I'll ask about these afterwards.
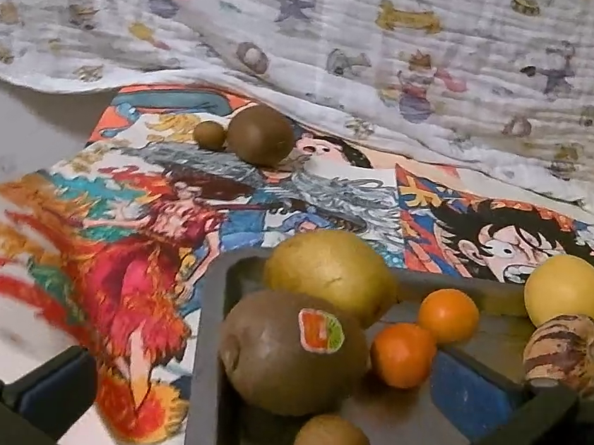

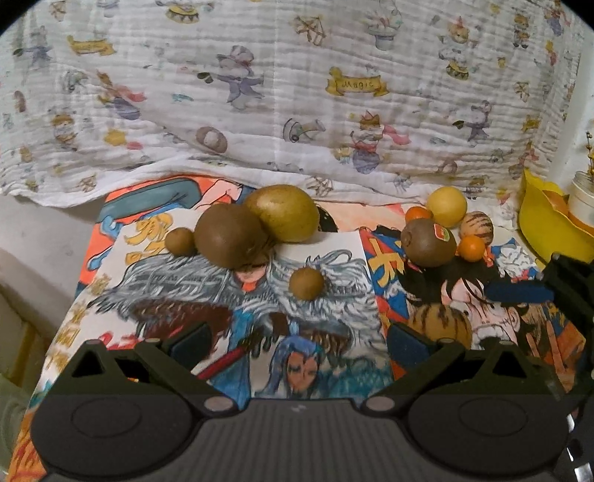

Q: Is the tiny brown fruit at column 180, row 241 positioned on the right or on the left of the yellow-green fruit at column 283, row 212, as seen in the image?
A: Left.
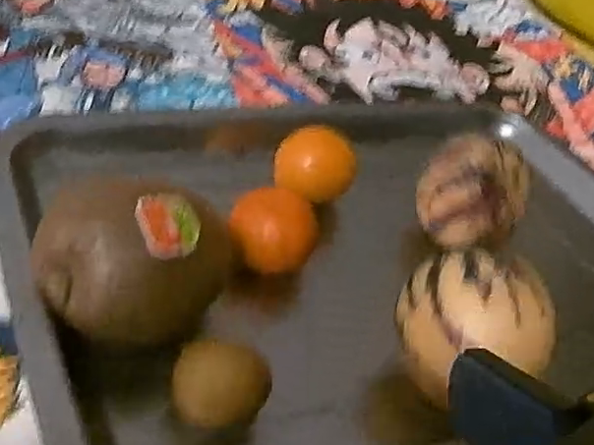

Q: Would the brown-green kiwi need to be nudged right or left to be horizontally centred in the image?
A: Right.
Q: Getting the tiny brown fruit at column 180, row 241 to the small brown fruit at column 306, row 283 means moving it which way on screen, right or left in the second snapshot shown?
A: Right.
